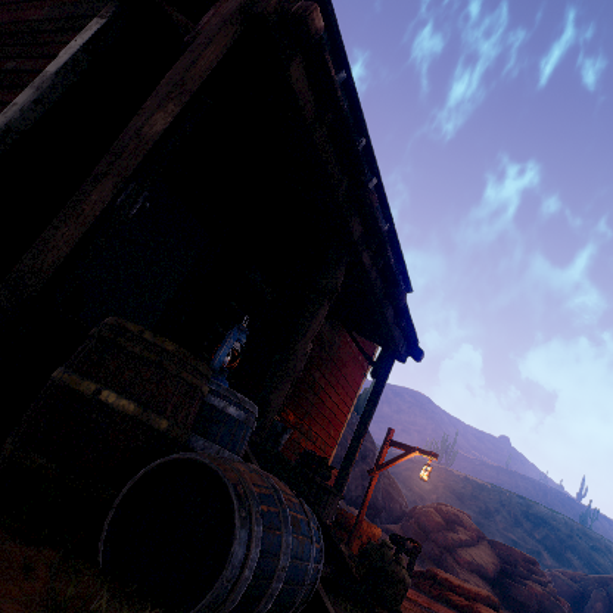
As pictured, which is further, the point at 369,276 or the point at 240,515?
the point at 369,276

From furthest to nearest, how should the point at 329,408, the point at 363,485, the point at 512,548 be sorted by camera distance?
the point at 363,485 > the point at 512,548 > the point at 329,408

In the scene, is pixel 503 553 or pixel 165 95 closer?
pixel 165 95

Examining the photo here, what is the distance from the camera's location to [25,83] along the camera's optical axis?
431 centimetres

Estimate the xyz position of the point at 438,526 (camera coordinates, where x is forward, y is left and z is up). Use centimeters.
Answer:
(2644, -746, -1231)

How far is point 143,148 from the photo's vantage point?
3.01 meters

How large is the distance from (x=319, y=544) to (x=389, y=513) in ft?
111

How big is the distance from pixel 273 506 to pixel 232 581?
360 mm

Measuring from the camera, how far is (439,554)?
80.3 ft

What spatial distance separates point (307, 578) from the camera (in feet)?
7.24

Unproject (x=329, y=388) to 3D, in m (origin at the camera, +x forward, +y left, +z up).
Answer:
(10.86, -0.56, -1.87)

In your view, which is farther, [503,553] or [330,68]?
[503,553]

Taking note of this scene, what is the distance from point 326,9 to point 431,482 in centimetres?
6213

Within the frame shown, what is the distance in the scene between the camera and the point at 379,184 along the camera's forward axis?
10.2 m

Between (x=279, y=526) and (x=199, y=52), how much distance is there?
298cm

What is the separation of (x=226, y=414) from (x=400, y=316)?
5152 mm

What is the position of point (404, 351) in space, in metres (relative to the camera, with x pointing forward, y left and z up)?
(8.13, -1.72, -0.78)

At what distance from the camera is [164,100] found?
120 inches

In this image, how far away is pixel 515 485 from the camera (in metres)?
76.8

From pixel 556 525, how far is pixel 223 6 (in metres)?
66.3

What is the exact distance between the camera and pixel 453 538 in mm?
25153

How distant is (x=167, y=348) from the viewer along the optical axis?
2253 mm

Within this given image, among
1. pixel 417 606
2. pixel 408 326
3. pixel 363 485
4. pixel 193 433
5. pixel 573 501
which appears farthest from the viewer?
pixel 573 501
